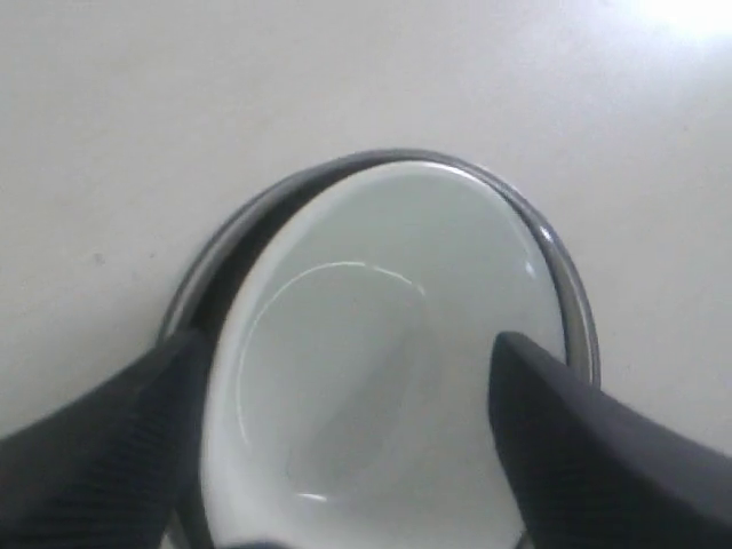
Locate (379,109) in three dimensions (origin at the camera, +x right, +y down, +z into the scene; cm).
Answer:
(0.7, -6.2, 25.1)

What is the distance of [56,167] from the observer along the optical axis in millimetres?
197

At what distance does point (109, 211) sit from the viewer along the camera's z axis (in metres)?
0.203

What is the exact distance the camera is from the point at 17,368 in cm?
18.7

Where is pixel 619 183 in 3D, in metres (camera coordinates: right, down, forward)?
(0.138, -0.035, 0.307)

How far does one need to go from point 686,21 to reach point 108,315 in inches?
14.02

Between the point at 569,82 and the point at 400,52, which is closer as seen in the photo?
the point at 400,52

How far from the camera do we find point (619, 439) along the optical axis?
3.10 inches

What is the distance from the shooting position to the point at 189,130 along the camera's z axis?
0.710ft

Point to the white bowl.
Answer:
(378,297)

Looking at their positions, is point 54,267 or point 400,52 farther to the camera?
point 400,52

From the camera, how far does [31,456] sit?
0.244ft

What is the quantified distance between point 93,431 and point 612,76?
0.314 m

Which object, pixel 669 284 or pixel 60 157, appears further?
pixel 669 284

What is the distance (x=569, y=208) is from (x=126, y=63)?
0.215 metres

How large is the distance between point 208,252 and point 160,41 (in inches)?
3.23

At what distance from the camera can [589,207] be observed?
0.296 m

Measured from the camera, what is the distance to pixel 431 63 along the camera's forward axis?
265 mm
